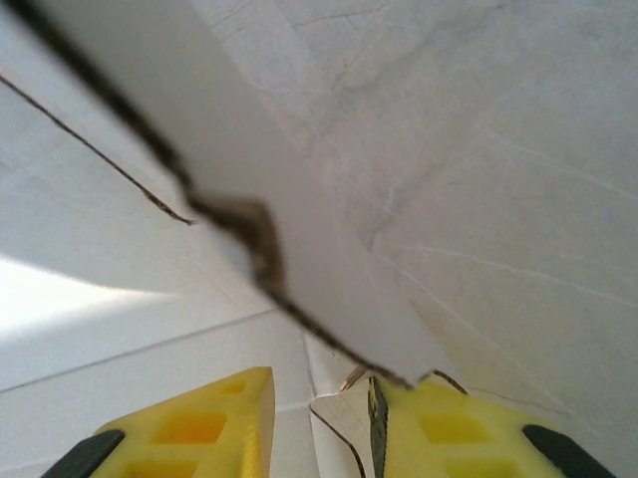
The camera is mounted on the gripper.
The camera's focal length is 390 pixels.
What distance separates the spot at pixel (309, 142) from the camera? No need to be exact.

Roughly 4 inches from the viewpoint.

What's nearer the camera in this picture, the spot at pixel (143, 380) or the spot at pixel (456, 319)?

It's the spot at pixel (456, 319).

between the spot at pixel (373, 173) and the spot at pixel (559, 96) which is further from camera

It would be the spot at pixel (373, 173).

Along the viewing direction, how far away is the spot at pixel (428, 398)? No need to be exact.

3 inches from the camera.

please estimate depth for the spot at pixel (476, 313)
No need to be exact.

That's 3 inches.

